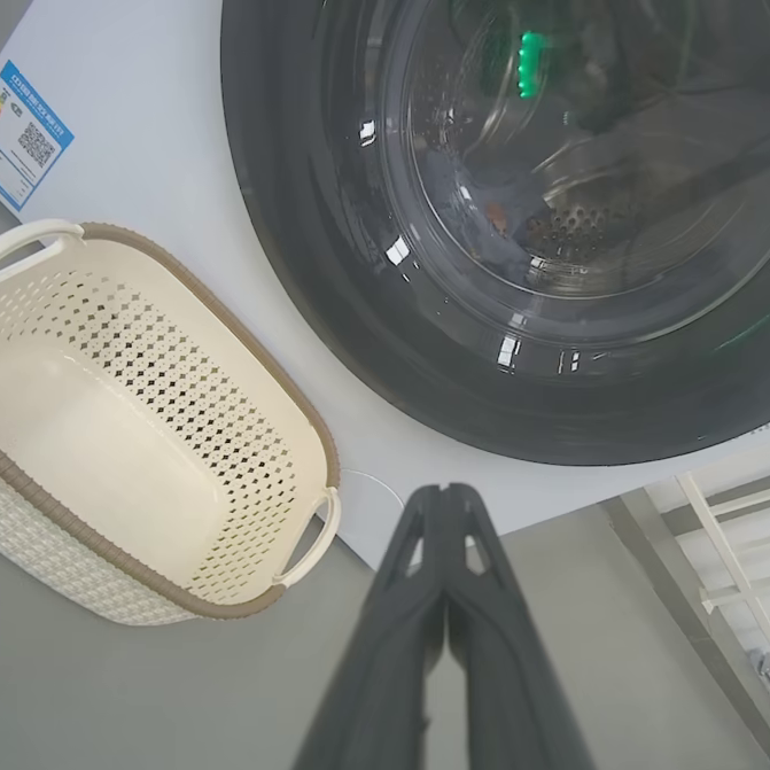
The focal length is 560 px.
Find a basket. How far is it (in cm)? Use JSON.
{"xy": [110, 434], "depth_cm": 47.8}
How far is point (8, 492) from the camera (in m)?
0.30
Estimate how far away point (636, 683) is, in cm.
120.7
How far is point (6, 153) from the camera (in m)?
0.42
